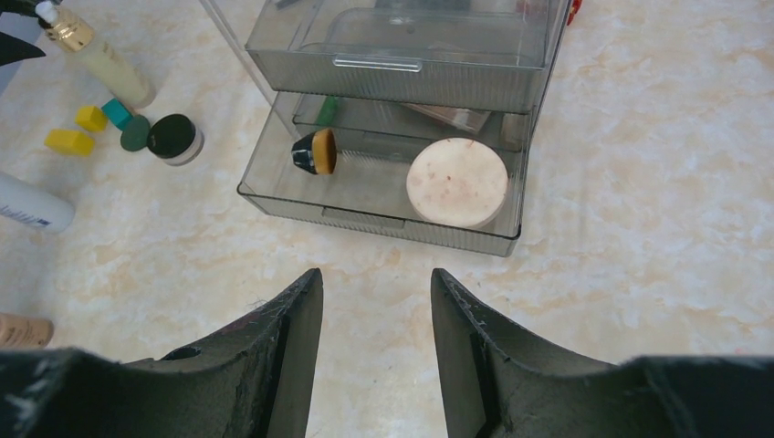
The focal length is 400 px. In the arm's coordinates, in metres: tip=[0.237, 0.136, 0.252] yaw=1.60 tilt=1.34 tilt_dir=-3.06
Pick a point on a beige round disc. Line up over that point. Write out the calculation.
Beige round disc: at (458, 175)
Going straight down, the gripper lands at: (431, 359)
Error right in the image ~ 0.037 m
Error up in the image ~ 0.144 m
Image right, in the arm's axes = (cos(yaw), sin(yaw)) = (cos(1.60), sin(1.60)) = (-0.029, 1.000)
Image up, in the arm's axes = (-sin(yaw), cos(yaw)) = (-1.000, -0.029)
Move = error right * image right + error up * image up = 0.037 * (-0.029, 1.000) + 0.144 * (-1.000, -0.029) = (-0.145, 0.033) m
Target = tip + move = (0.237, 0.136) + (-0.145, 0.033) = (0.092, 0.169) m
Distance to move = sqrt((-0.145)**2 + 0.033**2) = 0.149 m
Lined up before moving (within 0.02 m)? 0.149 >= 0.02, so no
